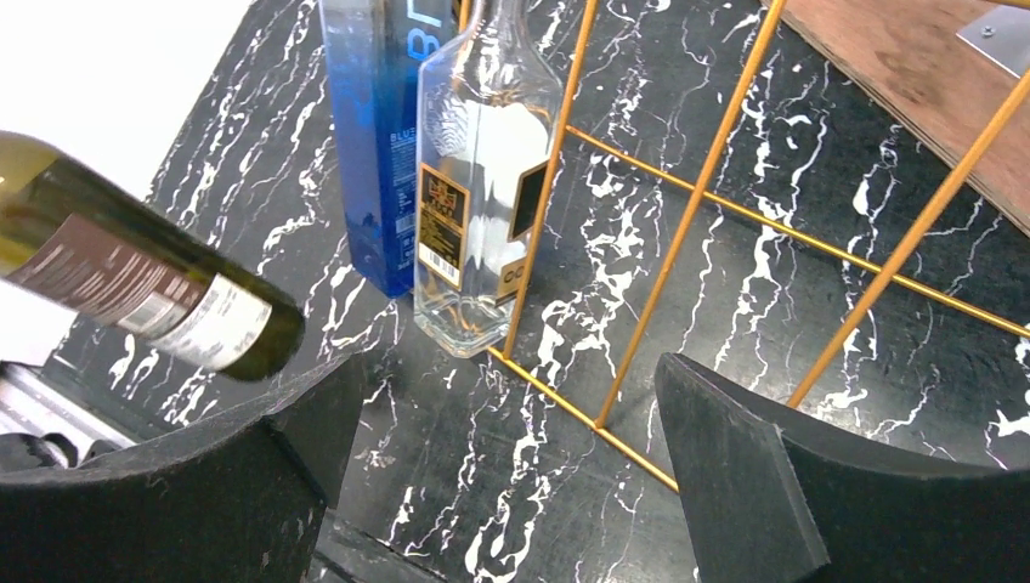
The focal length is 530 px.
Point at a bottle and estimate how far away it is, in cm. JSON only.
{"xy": [95, 254], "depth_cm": 28.0}
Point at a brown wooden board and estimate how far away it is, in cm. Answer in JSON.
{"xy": [888, 41], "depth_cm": 37.3}
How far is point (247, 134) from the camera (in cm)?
61.9
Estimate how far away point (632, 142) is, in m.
0.434
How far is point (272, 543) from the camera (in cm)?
9.4
